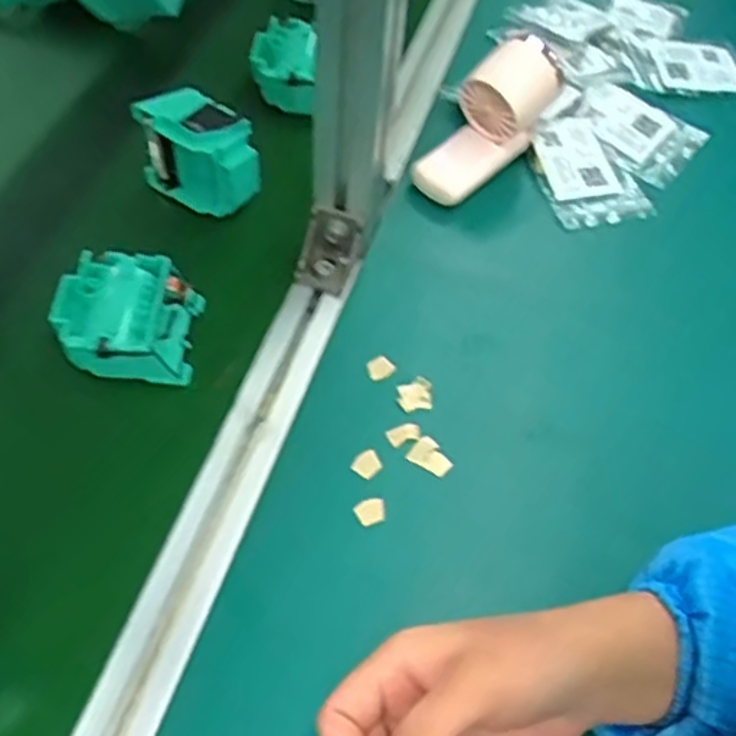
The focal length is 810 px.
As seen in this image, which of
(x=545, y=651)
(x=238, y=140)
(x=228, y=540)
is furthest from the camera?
(x=238, y=140)

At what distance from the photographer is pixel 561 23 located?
0.659 metres

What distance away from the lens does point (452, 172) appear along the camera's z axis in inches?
23.12

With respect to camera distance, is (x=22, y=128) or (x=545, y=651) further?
(x=22, y=128)

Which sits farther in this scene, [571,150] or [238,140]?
[571,150]

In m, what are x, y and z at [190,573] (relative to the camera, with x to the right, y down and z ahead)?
(-0.096, 0.111, 0.440)

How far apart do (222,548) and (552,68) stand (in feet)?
1.239

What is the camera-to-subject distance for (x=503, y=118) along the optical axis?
0.567 m

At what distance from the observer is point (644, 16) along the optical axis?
0.685 m

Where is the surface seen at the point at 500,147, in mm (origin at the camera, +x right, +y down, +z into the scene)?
(97, -161, 594)

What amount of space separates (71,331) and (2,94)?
1.053 ft

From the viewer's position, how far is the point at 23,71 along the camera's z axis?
2.290 feet

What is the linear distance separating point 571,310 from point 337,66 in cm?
28.3

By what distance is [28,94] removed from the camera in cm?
69.4

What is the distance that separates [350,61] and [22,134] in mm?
362

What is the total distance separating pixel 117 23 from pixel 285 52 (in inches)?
6.70

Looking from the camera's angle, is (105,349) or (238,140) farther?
(238,140)

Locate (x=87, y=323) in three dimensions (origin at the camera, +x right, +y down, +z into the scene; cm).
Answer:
(-16.8, -2.7, 48.8)

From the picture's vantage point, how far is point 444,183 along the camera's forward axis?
23.19 inches

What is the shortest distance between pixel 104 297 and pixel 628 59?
460 mm

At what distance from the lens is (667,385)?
642 mm

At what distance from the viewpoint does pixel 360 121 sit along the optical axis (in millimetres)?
476

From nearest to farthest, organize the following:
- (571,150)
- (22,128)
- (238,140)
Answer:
(238,140)
(571,150)
(22,128)
